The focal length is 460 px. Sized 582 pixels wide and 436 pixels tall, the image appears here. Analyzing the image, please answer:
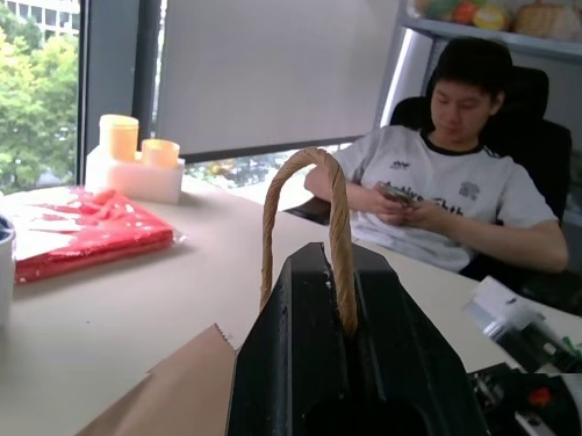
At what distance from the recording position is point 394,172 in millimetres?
1126

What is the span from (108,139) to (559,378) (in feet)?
2.063

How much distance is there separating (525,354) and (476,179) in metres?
0.890

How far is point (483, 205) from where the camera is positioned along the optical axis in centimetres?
107.7

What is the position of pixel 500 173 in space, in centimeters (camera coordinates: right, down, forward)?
(49.4, -10.6, 109.7)

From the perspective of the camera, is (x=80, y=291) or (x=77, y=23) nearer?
(x=80, y=291)

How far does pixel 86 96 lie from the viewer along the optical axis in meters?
1.029

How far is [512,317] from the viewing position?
0.271 metres

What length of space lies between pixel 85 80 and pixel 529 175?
105.7cm

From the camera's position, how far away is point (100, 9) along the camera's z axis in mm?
974

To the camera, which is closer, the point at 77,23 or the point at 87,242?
the point at 87,242

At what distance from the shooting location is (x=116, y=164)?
0.669 m

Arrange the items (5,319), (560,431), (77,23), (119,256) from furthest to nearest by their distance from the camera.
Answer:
1. (77,23)
2. (119,256)
3. (5,319)
4. (560,431)

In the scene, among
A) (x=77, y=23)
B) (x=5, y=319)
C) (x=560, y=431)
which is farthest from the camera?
(x=77, y=23)

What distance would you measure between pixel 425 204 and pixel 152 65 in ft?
2.205

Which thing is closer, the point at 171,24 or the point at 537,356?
the point at 537,356

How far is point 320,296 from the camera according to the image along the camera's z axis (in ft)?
0.230

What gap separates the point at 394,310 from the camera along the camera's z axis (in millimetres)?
68

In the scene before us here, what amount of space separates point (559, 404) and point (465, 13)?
143.4cm

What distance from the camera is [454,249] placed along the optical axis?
41.75 inches

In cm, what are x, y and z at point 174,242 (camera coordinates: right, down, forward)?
(-15.8, 3.4, 62.1)

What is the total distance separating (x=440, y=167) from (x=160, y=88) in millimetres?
675

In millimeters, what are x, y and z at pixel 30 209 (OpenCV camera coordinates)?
(-315, -11, 547)
